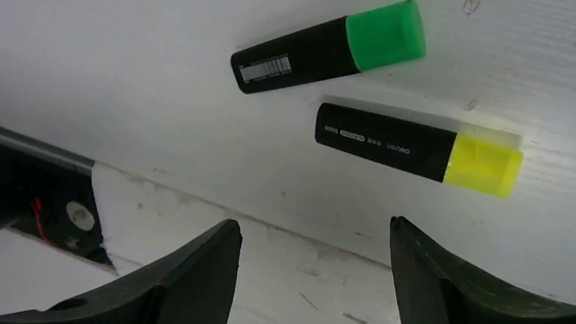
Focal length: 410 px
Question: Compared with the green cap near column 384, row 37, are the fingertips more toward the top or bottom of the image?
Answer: The fingertips are closer to the bottom edge than the green cap near column 384, row 37.

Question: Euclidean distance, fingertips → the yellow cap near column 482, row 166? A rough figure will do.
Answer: Approximately 9 cm.

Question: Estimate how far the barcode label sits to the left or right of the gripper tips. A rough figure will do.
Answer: About 2 cm to the left.

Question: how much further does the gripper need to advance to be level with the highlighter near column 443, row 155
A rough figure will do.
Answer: Around 5 cm to go.

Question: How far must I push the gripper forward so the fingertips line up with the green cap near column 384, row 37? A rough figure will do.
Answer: 8 cm from the fingertips.

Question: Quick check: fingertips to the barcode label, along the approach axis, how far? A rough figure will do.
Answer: 9 cm forward.

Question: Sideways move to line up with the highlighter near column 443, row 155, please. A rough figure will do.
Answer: Probably 6 cm to the right.

